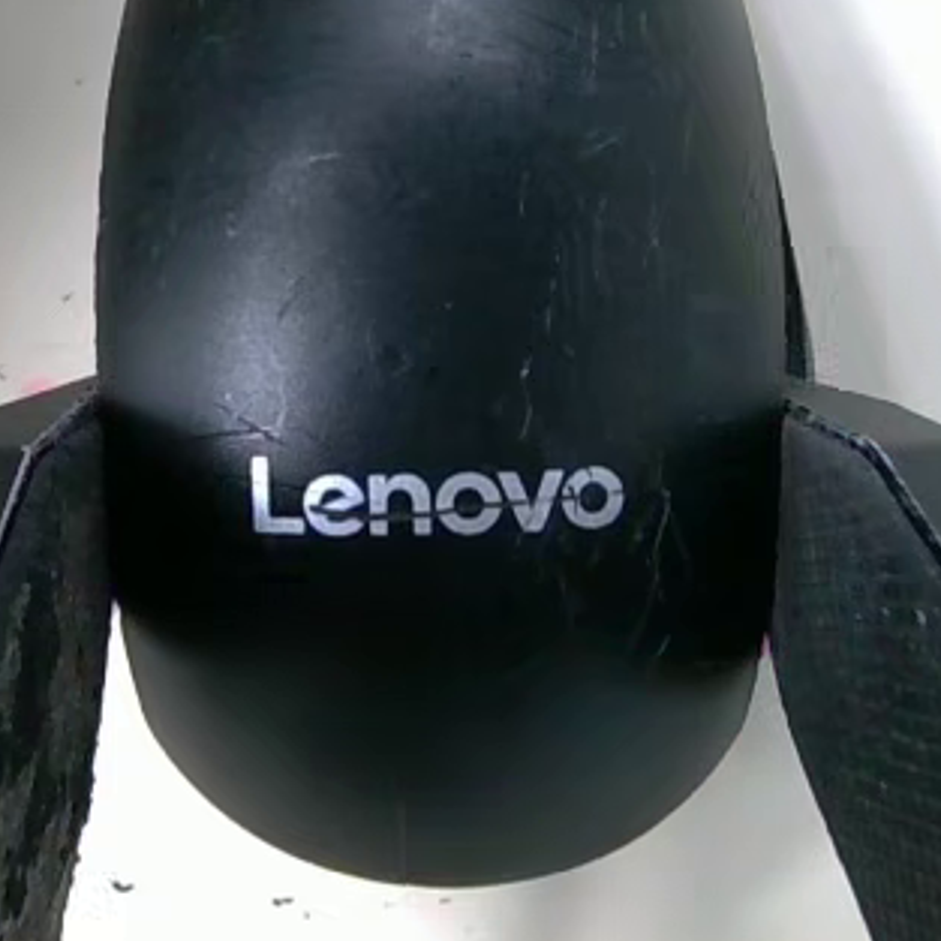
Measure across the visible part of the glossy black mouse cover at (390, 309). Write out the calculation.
True size ≈ 5.5 cm
Opposite edges: (97, 309), (783, 309)
Size in pixels = 783 - 97 = 686 px
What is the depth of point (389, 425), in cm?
8.2
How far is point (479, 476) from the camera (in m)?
0.08
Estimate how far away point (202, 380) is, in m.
0.09
